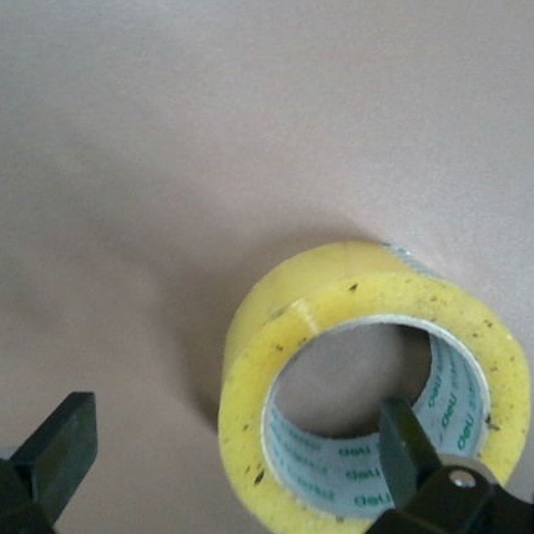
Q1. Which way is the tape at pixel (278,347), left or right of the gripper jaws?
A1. I'm going with right.

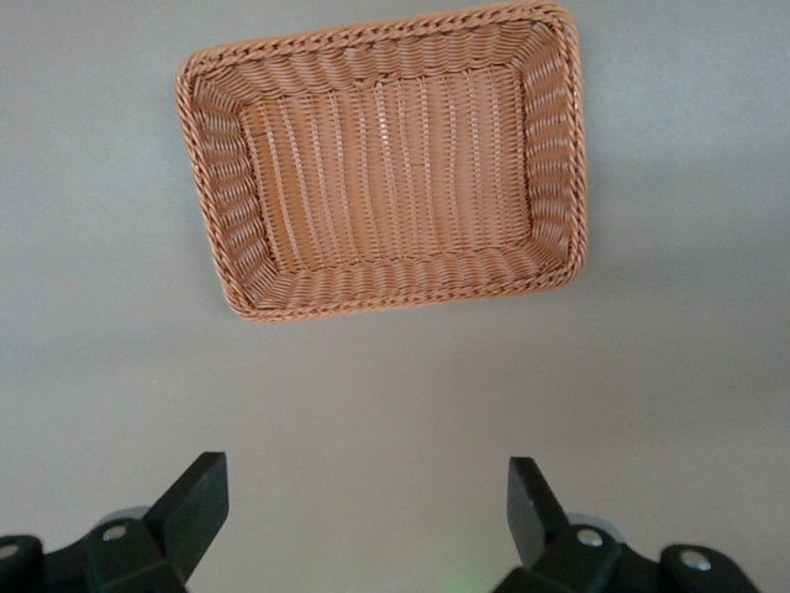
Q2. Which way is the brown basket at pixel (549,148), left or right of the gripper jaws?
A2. I'm going with right.

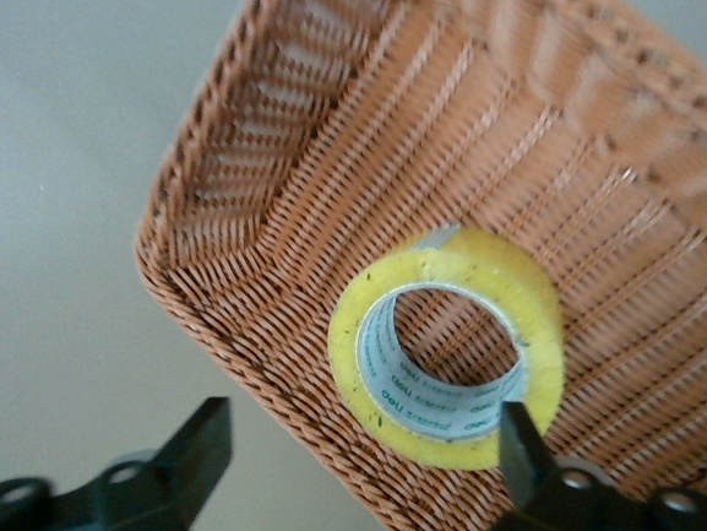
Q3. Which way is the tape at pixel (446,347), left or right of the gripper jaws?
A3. I'm going with right.

